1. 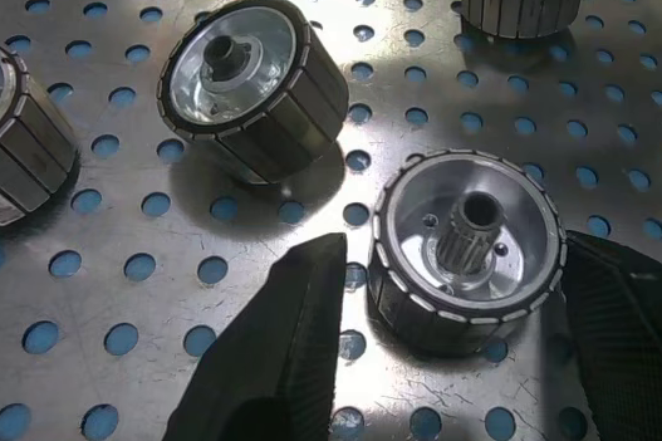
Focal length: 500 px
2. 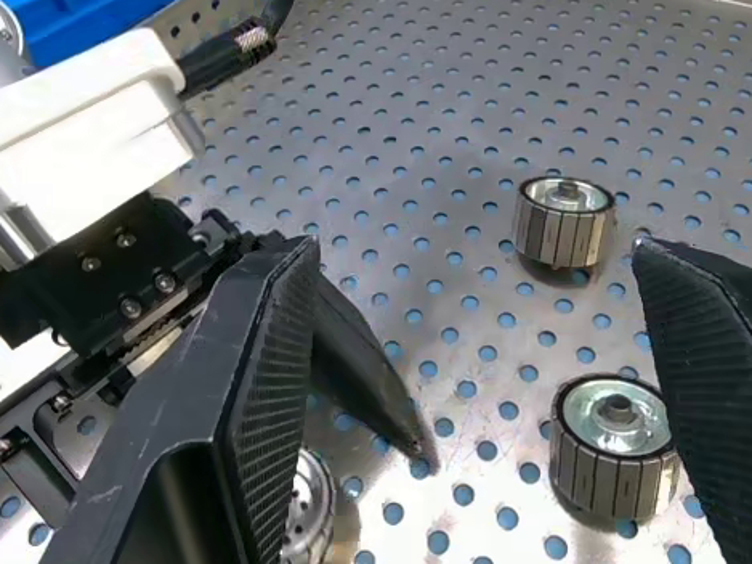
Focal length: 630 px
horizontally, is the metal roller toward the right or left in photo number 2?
Right.
